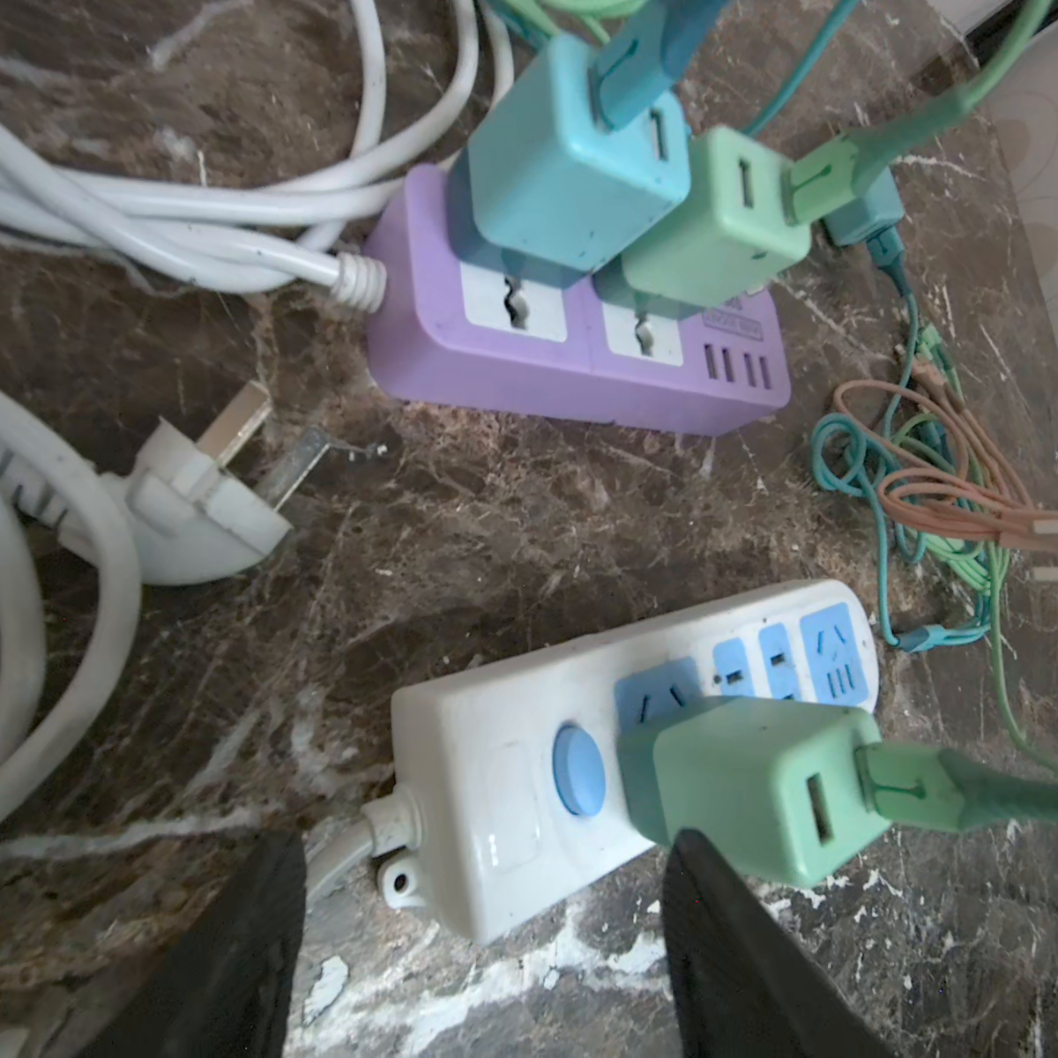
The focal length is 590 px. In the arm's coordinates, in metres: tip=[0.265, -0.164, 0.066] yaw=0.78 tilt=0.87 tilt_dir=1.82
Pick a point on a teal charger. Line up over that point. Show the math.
Teal charger: pixel (574, 185)
Where the gripper would land: (367, 821)
Offset right in the image ≈ 0.018 m
Offset up in the image ≈ 0.123 m
Image right, in the arm's axes = (cos(yaw), sin(yaw)) = (cos(0.78), sin(0.78)) = (0.711, 0.703)
Image up, in the arm's axes = (-sin(yaw), cos(yaw)) = (-0.703, 0.711)
Move = offset right · image right + offset up · image up = 0.018 · (0.711, 0.703) + 0.123 · (-0.703, 0.711) = (-0.074, 0.100) m
Goal = tip + move = (0.265, -0.164) + (-0.074, 0.100) = (0.191, -0.064) m
Distance to move = √((-0.074)² + 0.100²) = 0.124 m
Lined up before the move (within 0.02 m)? 0.124 ≥ 0.02, so no
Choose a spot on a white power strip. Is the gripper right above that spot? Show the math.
White power strip: pixel (503, 850)
Where the gripper would land: (367, 821)
Offset right in the image ≈ 0.025 m
Offset up in the image ≈ -0.006 m
Image right, in the arm's axes = (cos(yaw), sin(yaw)) = (cos(0.78), sin(0.78)) = (0.711, 0.703)
Image up, in the arm's axes = (-sin(yaw), cos(yaw)) = (-0.703, 0.711)
Move = offset right · image right + offset up · image up = 0.025 · (0.711, 0.703) + (-0.006) · (-0.703, 0.711) = (0.022, 0.013) m
Goal = tip + move = (0.265, -0.164) + (0.022, 0.013) = (0.287, -0.151) m
Distance to move = √(0.022² + 0.013²) = 0.026 m
Lined up (within 0.02 m)? 0.026 ≥ 0.02, so no
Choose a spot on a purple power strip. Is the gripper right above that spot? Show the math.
Purple power strip: pixel (439, 358)
Where the gripper would land: (367, 821)
Offset right in the image ≈ 0.009 m
Offset up in the image ≈ 0.103 m
Image right, in the arm's axes = (cos(yaw), sin(yaw)) = (cos(0.78), sin(0.78)) = (0.711, 0.703)
Image up, in the arm's axes = (-sin(yaw), cos(yaw)) = (-0.703, 0.711)
Move = offset right · image right + offset up · image up = 0.009 · (0.711, 0.703) + 0.103 · (-0.703, 0.711) = (-0.066, 0.080) m
Goal = tip + move = (0.265, -0.164) + (-0.066, 0.080) = (0.199, -0.084) m
Distance to move = √((-0.066)² + 0.080²) = 0.104 m
Lined up (within 0.02 m)? 0.104 ≥ 0.02, so no
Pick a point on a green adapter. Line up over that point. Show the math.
Green adapter: pixel (727, 240)
Where the gripper would land: (367, 821)
Offset right in the image ≈ 0.064 m
Offset up in the image ≈ 0.127 m
Image right, in the arm's axes = (cos(yaw), sin(yaw)) = (cos(0.78), sin(0.78)) = (0.711, 0.703)
Image up, in the arm's axes = (-sin(yaw), cos(yaw)) = (-0.703, 0.711)
Move = offset right · image right + offset up · image up = 0.064 · (0.711, 0.703) + 0.127 · (-0.703, 0.711) = (-0.044, 0.135) m
Goal = tip + move = (0.265, -0.164) + (-0.044, 0.135) = (0.221, -0.029) m
Distance to move = √((-0.044)² + 0.135²) = 0.142 m
Lined up before the move (within 0.02 m)? 0.142 ≥ 0.02, so no
